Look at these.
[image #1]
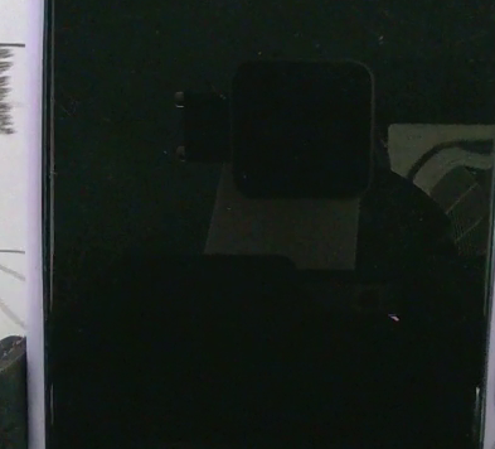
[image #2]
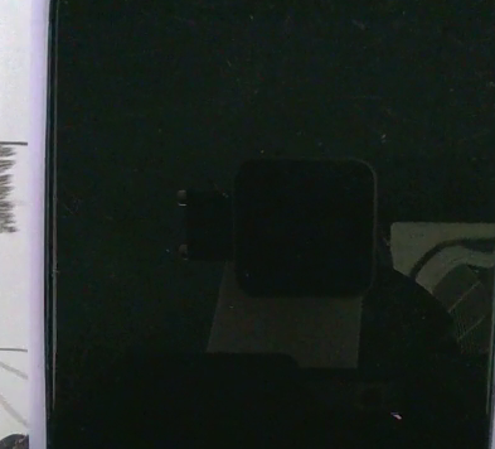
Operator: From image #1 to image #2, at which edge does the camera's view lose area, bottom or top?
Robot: bottom
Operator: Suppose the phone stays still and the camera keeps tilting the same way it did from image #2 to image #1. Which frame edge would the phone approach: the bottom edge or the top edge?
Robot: the top edge
